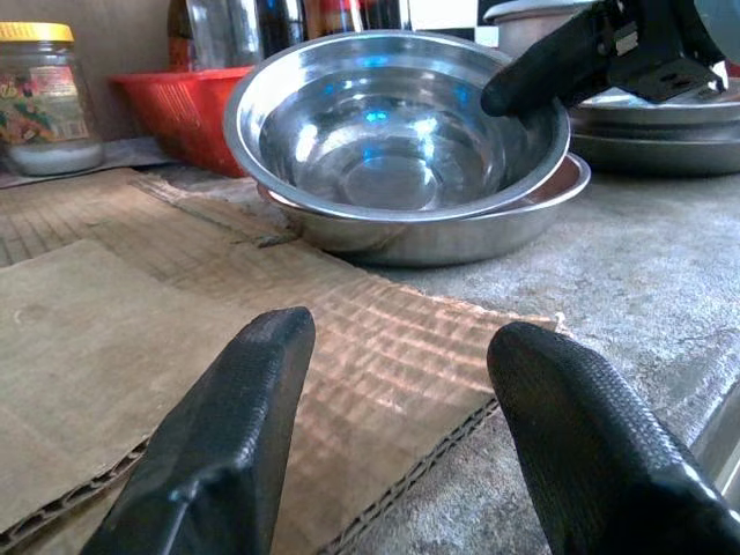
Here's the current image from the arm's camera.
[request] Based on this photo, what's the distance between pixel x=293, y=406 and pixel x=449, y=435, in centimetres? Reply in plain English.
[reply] The straight-line distance between pixel x=293, y=406 and pixel x=449, y=435 is 3.5 cm.
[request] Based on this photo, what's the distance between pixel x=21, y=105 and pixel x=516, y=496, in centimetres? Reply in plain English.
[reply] The straight-line distance between pixel x=21, y=105 and pixel x=516, y=496 is 46.1 cm.
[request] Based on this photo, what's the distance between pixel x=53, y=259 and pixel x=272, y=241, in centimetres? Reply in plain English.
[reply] The straight-line distance between pixel x=53, y=259 and pixel x=272, y=241 is 9.1 cm.
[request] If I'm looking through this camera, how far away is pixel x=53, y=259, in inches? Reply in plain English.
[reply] In camera coordinates, pixel x=53, y=259 has a depth of 7.7 in.
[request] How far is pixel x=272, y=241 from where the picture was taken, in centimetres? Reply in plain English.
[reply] The distance between the lens and pixel x=272, y=241 is 22.1 cm.
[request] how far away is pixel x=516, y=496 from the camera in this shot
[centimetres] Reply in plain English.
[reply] Pixel x=516, y=496 appears at a camera distance of 9.9 cm.
